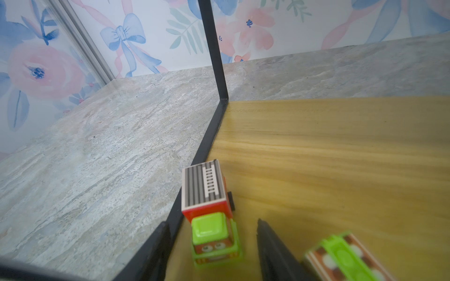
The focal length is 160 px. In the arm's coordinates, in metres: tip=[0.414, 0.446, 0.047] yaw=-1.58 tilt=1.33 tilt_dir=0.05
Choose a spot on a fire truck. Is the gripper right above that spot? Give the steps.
Fire truck: at (204, 187)
Where the gripper would land: (211, 230)
Offset right in the picture ≈ 0.004 m
Offset up in the picture ≈ 0.007 m
Picture right, in the arm's axes = (cos(yaw), sin(yaw)) = (cos(-1.58), sin(-1.58)) = (-0.009, -1.000)
Picture up, in the arm's axes = (-sin(yaw), cos(yaw)) = (1.000, -0.009)
Move = offset right × picture right + offset up × picture up = 0.004 × (-0.009, -1.000) + 0.007 × (1.000, -0.009) = (0.007, -0.004) m
Goal = tip + move = (0.414, 0.446) + (0.007, -0.004) = (0.421, 0.442) m
Distance to move = √(0.007² + (-0.004)²) = 0.008 m
Lined up (within 0.02 m)? 0.008 < 0.02, so yes
